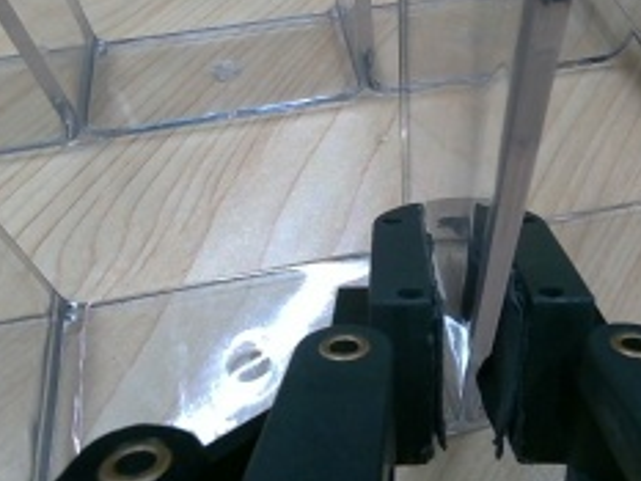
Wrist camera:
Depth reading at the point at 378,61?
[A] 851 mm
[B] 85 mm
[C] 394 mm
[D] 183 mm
D
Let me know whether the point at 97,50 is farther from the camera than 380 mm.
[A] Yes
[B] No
B
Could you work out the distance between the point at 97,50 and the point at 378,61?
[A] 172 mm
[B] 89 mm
B
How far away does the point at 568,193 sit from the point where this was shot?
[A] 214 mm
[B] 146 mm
B
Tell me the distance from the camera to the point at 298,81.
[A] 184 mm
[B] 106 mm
A
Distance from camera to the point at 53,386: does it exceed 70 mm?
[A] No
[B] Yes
B
